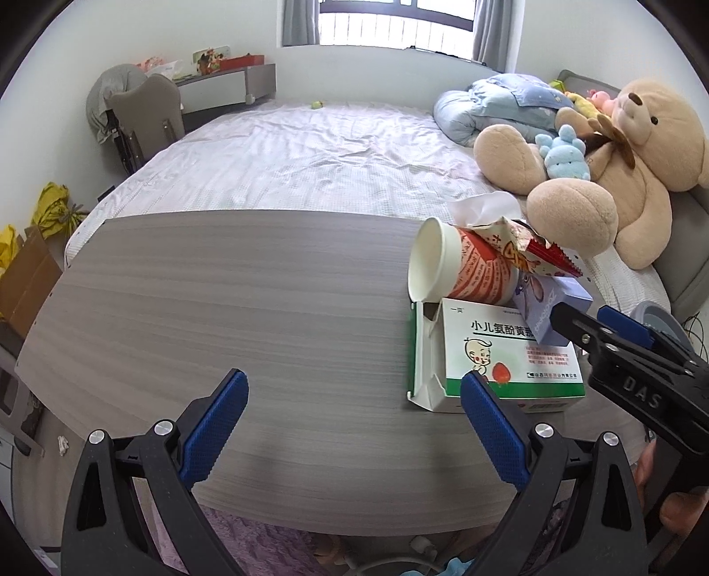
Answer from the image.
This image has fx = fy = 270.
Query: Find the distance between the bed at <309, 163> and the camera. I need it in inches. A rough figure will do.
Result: ~25 inches
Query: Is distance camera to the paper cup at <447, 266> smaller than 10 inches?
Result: Yes
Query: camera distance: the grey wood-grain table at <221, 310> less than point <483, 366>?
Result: No
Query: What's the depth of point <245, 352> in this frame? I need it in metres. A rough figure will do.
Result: ~0.19 metres
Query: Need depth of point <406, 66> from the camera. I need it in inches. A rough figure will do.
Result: ~45 inches
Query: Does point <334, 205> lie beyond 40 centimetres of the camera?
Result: Yes
